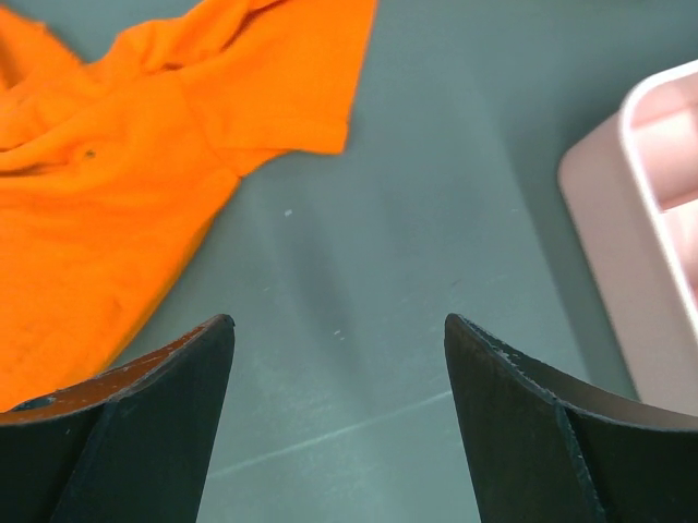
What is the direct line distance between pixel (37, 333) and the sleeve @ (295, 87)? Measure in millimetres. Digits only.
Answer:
225
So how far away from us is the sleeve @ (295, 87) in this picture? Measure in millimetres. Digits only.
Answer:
281
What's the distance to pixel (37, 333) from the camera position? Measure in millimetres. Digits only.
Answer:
261
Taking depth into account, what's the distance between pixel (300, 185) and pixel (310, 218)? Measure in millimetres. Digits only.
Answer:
23
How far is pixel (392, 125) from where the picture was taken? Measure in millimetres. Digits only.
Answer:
284
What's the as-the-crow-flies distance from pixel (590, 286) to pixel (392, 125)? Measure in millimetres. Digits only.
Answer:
169
